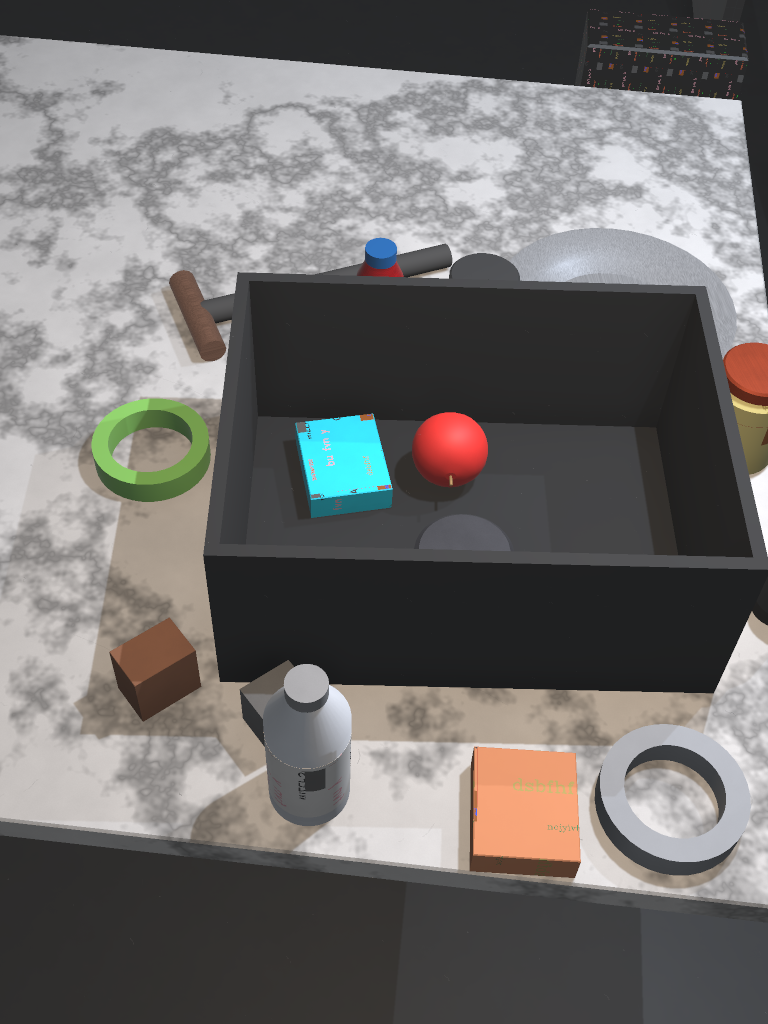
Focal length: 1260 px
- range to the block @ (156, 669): 957 millimeters.
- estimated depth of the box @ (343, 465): 1123 millimeters.
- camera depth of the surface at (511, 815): 918 millimeters.
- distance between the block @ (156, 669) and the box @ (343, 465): 269 millimeters.
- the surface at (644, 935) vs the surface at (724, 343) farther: The surface at (644, 935).
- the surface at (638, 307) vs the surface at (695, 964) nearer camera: The surface at (638, 307).
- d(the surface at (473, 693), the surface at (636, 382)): 339 millimeters.
